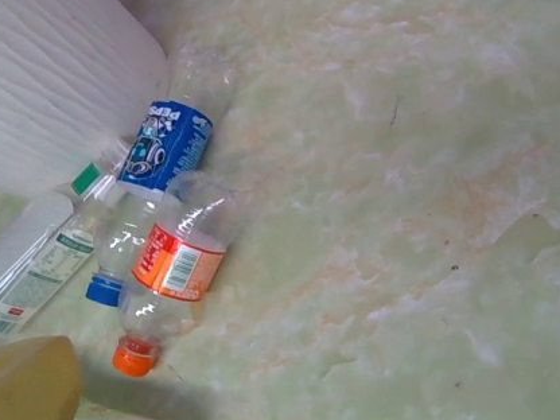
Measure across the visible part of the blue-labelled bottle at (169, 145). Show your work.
Real size ≈ 25.8 cm
Opposite edges: (91, 299), (216, 54)
Apparent size = √((216 − 91)² + (299 − 54)²) = 275 px
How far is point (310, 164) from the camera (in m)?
0.429
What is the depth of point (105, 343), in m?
0.436
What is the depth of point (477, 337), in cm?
32.1
